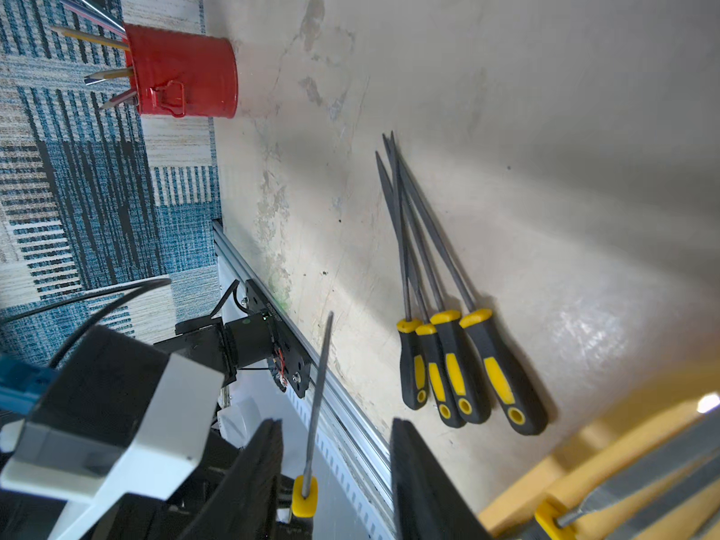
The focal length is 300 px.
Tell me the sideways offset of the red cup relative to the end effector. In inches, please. 7.3 inches left.
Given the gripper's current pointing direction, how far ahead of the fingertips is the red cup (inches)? 14.2 inches.
